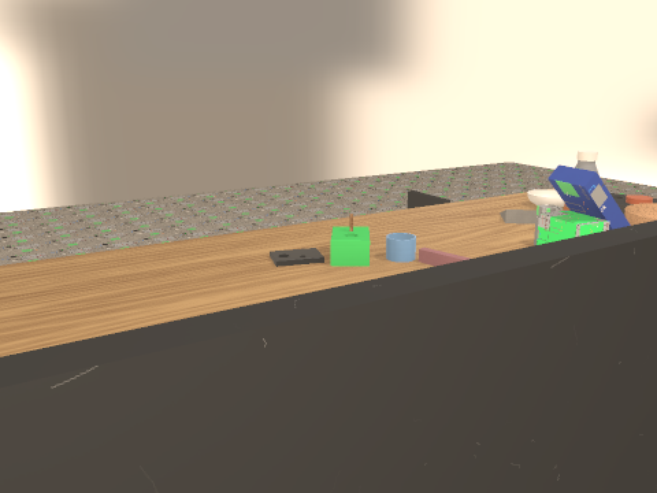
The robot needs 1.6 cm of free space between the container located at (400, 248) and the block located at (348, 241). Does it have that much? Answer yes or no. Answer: yes
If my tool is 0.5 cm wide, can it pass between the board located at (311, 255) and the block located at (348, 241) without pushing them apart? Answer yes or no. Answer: yes
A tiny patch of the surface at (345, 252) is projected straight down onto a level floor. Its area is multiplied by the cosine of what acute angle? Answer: ~90°
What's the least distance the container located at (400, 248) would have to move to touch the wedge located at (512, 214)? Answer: ~29.6 cm
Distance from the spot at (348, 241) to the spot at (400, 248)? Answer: ~8.2 cm
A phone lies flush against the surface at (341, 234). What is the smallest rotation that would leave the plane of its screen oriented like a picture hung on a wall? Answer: ~89°
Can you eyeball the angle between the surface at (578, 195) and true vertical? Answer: ~45°
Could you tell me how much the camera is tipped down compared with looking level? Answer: ~16°
